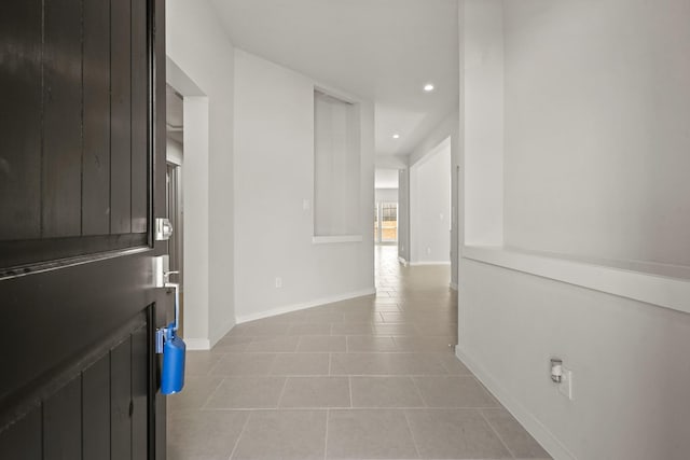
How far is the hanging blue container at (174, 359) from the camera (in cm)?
99.0
